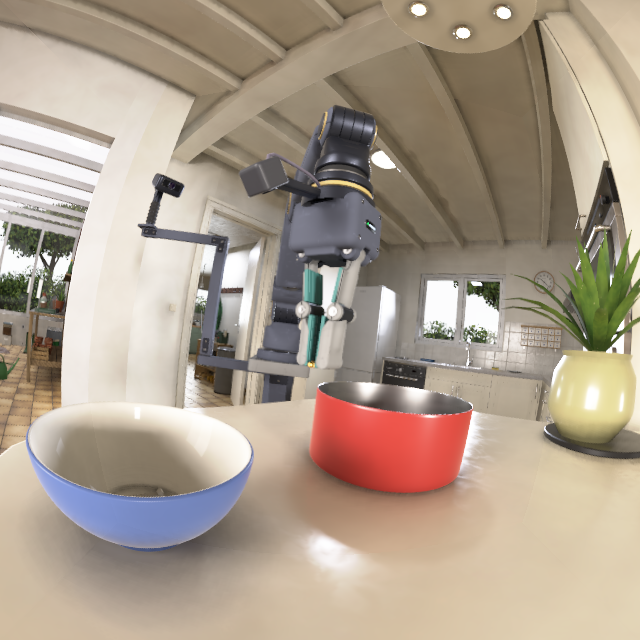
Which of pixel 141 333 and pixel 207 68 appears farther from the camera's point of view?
pixel 141 333

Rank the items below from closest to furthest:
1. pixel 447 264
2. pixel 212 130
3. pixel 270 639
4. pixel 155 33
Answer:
pixel 270 639, pixel 155 33, pixel 212 130, pixel 447 264

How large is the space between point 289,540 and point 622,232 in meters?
0.942

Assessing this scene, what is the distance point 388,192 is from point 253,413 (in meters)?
3.063

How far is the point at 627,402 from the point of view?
297mm

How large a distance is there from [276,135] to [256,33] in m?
0.950

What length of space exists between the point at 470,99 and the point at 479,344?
3.133 meters

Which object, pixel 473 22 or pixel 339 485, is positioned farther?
pixel 473 22

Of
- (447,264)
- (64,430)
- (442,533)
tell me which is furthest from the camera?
(447,264)

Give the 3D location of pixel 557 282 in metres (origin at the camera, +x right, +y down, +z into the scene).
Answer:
(3.085, -0.487, 3.019)

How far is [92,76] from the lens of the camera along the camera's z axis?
3.418 feet

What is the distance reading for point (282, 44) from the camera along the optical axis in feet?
3.989

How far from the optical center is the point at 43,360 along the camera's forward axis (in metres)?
2.571

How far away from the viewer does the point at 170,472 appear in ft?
0.653

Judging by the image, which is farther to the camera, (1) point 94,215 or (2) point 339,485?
(1) point 94,215

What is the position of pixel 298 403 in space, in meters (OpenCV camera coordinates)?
(-0.046, 0.177, 0.617)

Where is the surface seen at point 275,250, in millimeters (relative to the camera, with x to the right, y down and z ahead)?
(-507, -791, 3325)

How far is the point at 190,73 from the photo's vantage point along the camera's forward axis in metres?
1.419

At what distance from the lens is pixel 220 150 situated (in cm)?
226.1

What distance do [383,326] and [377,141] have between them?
101.30 inches

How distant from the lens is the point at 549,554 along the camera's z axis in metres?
0.127

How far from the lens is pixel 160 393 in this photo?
237.0cm

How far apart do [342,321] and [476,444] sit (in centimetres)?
35.4
